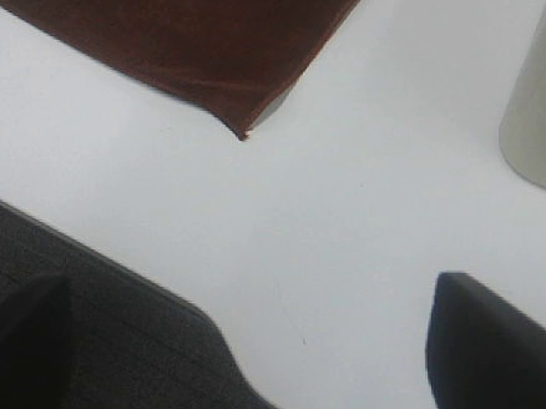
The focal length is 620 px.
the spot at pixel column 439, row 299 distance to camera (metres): 0.118
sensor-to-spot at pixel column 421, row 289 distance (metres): 0.350
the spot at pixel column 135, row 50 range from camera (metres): 0.417
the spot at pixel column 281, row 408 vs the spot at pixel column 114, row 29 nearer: spot at pixel column 281, row 408
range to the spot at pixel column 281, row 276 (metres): 0.352
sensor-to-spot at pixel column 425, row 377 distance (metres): 0.329
